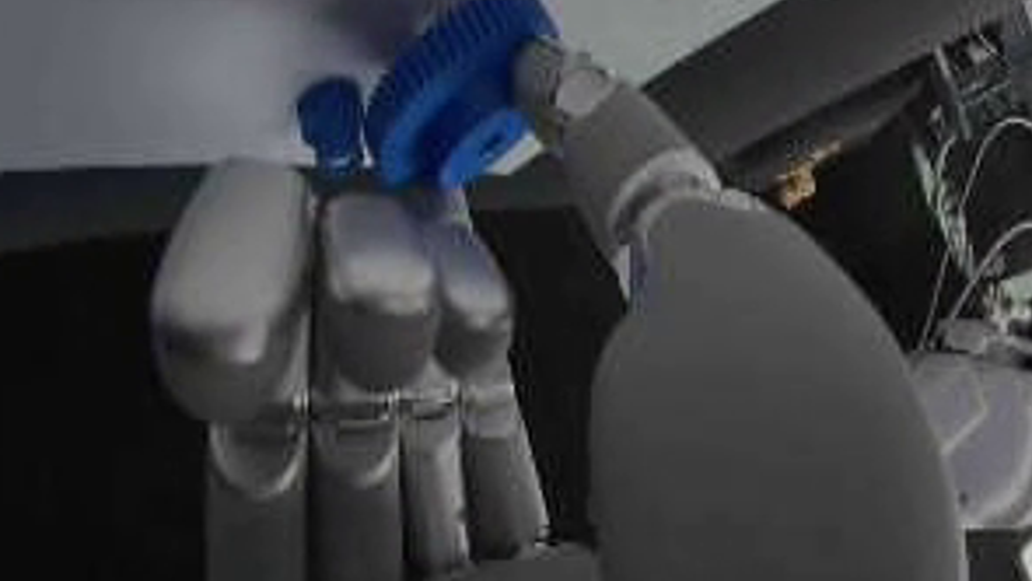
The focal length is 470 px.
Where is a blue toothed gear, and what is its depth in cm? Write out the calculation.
Location: (442, 113)
Edges: (381, 175), (544, 11)
Span in pixels = √((544 − 381)² + (175 − 11)²) = 231 px
Real span ≈ 5.4 cm
Distance = focal length × real span / span in pixels = 470 × 5.4 / 231 = 11.0 cm
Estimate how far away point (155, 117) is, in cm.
10.6
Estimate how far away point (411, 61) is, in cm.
10.6
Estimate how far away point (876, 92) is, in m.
1.013
